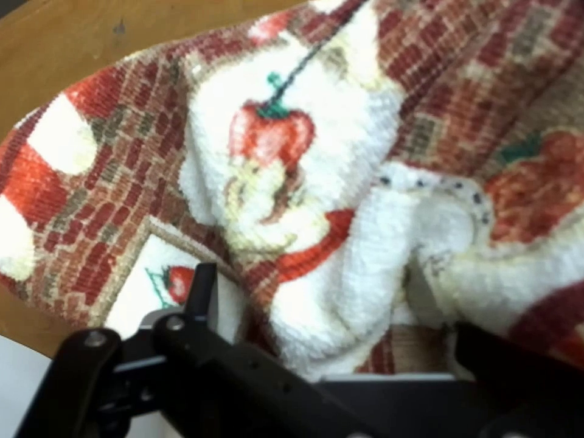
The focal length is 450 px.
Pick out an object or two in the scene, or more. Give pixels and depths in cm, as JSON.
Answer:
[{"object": "towel", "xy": [302, 177], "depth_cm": 12.4}]

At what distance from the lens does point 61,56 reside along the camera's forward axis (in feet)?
0.714

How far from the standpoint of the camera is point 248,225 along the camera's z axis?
0.412ft

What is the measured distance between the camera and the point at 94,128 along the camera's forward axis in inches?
6.11

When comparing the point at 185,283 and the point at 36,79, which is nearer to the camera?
the point at 185,283

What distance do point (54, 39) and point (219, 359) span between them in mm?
204

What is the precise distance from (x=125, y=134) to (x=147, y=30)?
6.3 cm

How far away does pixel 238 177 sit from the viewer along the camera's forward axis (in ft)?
0.416

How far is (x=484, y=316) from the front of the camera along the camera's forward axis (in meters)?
0.103

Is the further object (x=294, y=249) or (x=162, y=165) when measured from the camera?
(x=162, y=165)

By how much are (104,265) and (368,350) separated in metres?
0.092

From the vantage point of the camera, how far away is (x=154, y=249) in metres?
0.153

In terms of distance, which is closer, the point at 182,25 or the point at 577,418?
the point at 577,418

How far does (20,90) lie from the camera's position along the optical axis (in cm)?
23.7

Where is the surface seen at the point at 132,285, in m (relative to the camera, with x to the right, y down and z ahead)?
(-0.055, 0.023, 0.149)

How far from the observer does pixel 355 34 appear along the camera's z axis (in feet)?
0.398

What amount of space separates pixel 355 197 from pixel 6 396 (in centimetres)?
31.3

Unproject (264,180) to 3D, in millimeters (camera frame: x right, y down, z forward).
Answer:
(-8, -11, 126)
